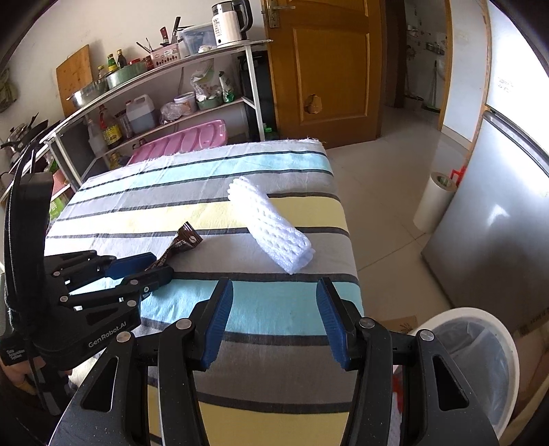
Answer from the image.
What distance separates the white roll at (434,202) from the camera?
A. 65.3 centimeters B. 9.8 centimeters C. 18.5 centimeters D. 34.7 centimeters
A. 65.3 centimeters
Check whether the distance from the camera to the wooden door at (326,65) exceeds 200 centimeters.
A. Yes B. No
B. No
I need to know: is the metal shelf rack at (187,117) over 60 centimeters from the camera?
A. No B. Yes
B. Yes
